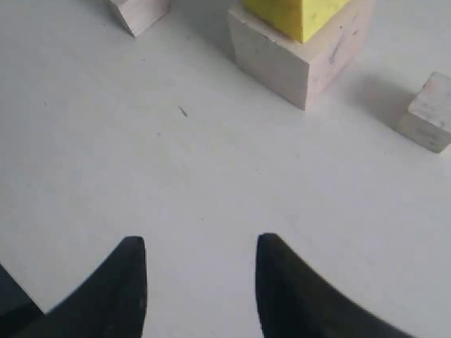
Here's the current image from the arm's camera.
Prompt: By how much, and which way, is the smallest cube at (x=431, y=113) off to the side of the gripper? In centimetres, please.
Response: right: 17.2 centimetres

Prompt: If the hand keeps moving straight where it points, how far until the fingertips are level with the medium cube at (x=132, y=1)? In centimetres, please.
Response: 31.5 centimetres

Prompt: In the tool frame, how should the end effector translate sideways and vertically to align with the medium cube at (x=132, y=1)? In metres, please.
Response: left: 0.059 metres and up: 0.078 metres

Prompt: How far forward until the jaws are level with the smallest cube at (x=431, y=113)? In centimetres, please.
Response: 17.9 centimetres

